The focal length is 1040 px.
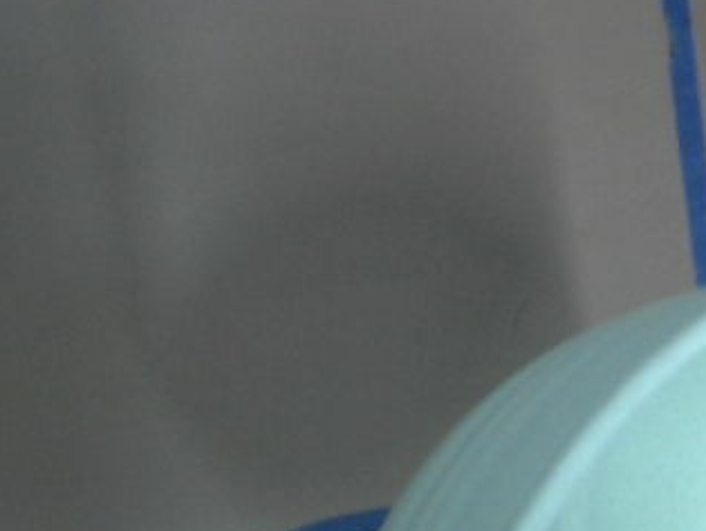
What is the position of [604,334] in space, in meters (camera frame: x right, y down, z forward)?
(0.037, 0.010, 0.156)

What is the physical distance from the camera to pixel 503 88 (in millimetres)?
321

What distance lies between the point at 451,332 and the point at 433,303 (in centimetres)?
1.0

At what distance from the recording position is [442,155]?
31.3 cm

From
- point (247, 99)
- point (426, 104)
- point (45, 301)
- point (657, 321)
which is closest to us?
point (657, 321)

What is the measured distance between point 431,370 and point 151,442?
86mm

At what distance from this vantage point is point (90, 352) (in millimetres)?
272

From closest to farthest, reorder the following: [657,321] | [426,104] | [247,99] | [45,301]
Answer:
[657,321]
[45,301]
[247,99]
[426,104]

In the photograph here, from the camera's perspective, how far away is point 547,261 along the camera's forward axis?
325mm

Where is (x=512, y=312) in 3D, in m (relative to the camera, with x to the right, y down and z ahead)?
(0.048, 0.014, 0.320)

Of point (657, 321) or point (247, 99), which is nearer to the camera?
point (657, 321)

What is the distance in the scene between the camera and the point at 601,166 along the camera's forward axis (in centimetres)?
33.3

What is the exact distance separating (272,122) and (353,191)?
3.1cm

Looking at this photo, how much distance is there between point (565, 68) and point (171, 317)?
5.68 inches

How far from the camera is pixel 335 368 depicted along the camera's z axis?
0.298 metres

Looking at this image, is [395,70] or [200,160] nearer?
[200,160]

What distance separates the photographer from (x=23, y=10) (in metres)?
0.270

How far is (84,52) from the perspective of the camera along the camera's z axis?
0.275m

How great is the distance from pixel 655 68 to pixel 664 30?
0.013m

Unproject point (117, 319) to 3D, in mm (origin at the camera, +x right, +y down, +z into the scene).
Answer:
(-63, 14, 275)

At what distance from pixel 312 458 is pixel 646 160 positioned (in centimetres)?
14.3

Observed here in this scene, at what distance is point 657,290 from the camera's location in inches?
13.35

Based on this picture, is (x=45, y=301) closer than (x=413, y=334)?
Yes
